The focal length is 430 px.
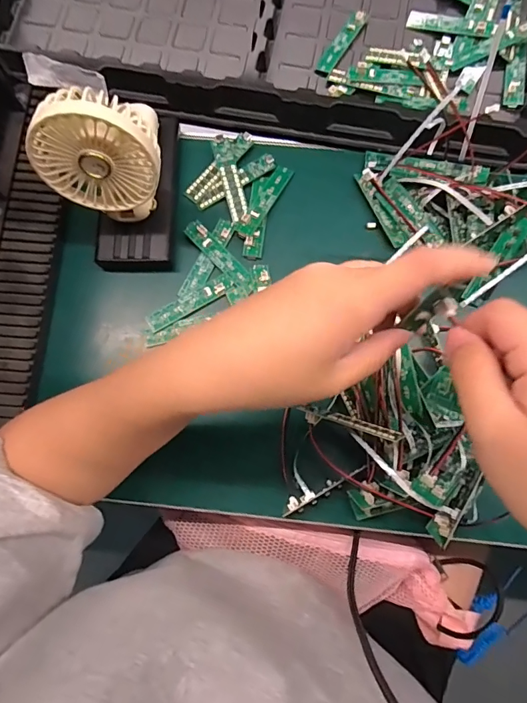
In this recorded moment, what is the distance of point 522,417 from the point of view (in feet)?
0.530

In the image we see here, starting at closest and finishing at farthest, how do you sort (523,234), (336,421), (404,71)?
(336,421), (523,234), (404,71)

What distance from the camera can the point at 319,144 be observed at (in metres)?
0.418

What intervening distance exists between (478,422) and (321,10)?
0.471m

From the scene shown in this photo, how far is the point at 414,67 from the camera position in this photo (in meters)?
0.413

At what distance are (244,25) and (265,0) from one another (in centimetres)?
3.2

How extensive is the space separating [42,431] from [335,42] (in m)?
0.450

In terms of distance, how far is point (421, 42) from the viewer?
0.426 metres

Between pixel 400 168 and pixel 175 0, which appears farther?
pixel 175 0

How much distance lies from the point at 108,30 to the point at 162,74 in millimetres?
106

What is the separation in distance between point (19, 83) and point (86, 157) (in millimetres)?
182

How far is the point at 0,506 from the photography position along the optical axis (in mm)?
239

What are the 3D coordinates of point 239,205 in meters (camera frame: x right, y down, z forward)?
(-0.022, -0.138, 0.404)

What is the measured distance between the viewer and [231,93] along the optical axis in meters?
0.399

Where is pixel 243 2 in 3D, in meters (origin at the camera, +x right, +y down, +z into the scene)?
(-0.021, -0.364, 0.445)

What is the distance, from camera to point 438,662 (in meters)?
0.446

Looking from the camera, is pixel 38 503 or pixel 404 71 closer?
pixel 38 503

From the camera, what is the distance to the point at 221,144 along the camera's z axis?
0.405 meters

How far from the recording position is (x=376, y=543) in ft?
1.293

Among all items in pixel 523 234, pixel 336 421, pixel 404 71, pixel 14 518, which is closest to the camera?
pixel 14 518

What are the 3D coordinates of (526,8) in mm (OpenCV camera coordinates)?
(265, -345, 430)

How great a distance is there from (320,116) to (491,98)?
0.573ft
